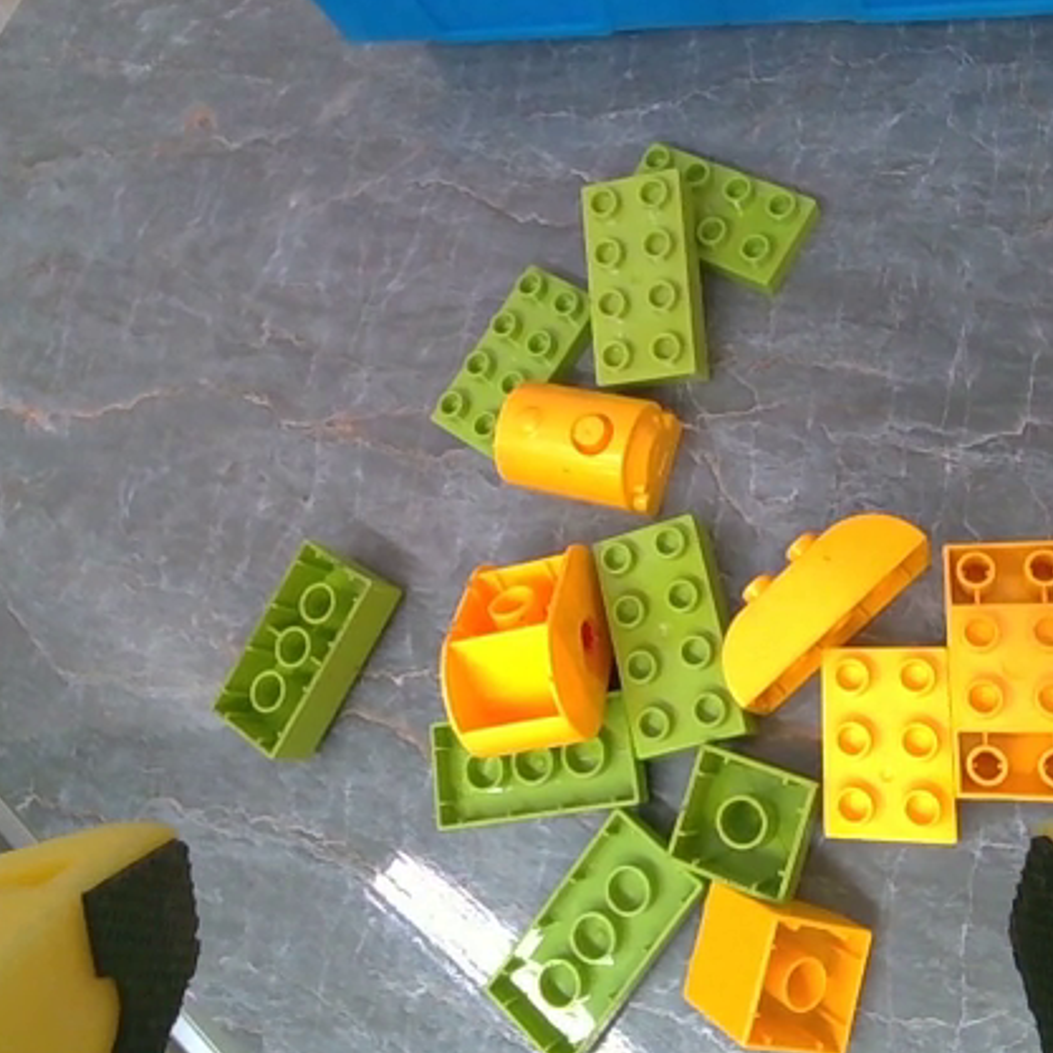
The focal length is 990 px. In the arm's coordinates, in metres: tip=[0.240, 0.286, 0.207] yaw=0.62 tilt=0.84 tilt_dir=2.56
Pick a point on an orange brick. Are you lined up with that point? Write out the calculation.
Orange brick: at (887, 733)
Going straight down, the gripper lands at: (855, 837)
Error right in the picture ≈ 0.010 m
Error up in the picture ≈ 0.025 m
Picture right, in the arm's axes = (cos(yaw), sin(yaw)) = (cos(0.62), sin(0.62)) = (0.814, 0.581)
Picture up, in the arm's axes = (-sin(yaw), cos(yaw)) = (-0.581, 0.814)
Move = error right × picture right + error up × picture up = 0.010 × (0.814, 0.581) + 0.025 × (-0.581, 0.814) = (-0.006, 0.026) m
New position = tip + move = (0.240, 0.286) + (-0.006, 0.026) = (0.234, 0.312) m
Length of the move = √((-0.006)² + 0.026²) = 0.027 m
Lined up (within 0.02 m)? 0.027 ≥ 0.02, so no
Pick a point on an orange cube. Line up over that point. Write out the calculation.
Orange cube: at (776, 970)
Going straight down, the gripper lands at: (855, 837)
Error right in the picture ≈ -0.021 m
Error up in the picture ≈ -0.032 m
Picture right, in the arm's axes = (cos(yaw), sin(yaw)) = (cos(0.62), sin(0.62)) = (0.814, 0.581)
Picture up, in the arm's axes = (-sin(yaw), cos(yaw)) = (-0.581, 0.814)
Move = error right × picture right + error up × picture up = -0.021 × (0.814, 0.581) + (-0.032) × (-0.581, 0.814) = (0.001, -0.038) m
New position = tip + move = (0.240, 0.286) + (0.001, -0.038) = (0.241, 0.248) m
Length of the move = √(0.001² + (-0.038)²) = 0.038 m
Lined up before the move (within 0.02 m)? 0.038 ≥ 0.02, so no
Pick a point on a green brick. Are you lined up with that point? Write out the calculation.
Green brick: at (592, 945)
Going straight down, the gripper lands at: (855, 837)
Error right in the picture ≈ -0.075 m
Error up in the picture ≈ -0.029 m
Picture right, in the arm's axes = (cos(yaw), sin(yaw)) = (cos(0.62), sin(0.62)) = (0.814, 0.581)
Picture up, in the arm's axes = (-sin(yaw), cos(yaw)) = (-0.581, 0.814)
Move = error right × picture right + error up × picture up = -0.075 × (0.814, 0.581) + (-0.029) × (-0.581, 0.814) = (-0.044, -0.067) m
New position = tip + move = (0.240, 0.286) + (-0.044, -0.067) = (0.196, 0.219) m
Length of the move = √((-0.044)² + (-0.067)²) = 0.080 m
Lined up (within 0.02 m)? 0.080 ≥ 0.02, so no
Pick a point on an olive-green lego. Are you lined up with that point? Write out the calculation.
Olive-green lego: at (753, 226)
Going straight down, the gripper lands at: (855, 837)
Error right in the picture ≈ -0.018 m
Error up in the picture ≈ 0.183 m
Picture right, in the arm's axes = (cos(yaw), sin(yaw)) = (cos(0.62), sin(0.62)) = (0.814, 0.581)
Picture up, in the arm's axes = (-sin(yaw), cos(yaw)) = (-0.581, 0.814)
Move = error right × picture right + error up × picture up = -0.018 × (0.814, 0.581) + 0.183 × (-0.581, 0.814) = (-0.121, 0.139) m
New position = tip + move = (0.240, 0.286) + (-0.121, 0.139) = (0.119, 0.425) m
Length of the move = √((-0.121)² + 0.139²) = 0.184 m
Lined up (within 0.02 m)? 0.184 ≥ 0.02, so no
